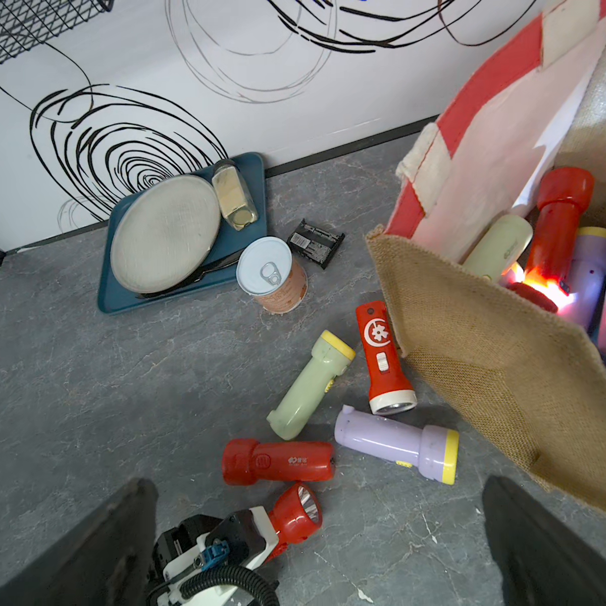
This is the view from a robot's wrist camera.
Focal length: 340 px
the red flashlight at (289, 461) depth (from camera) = 352 millimetres
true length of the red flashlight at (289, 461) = 122 millimetres
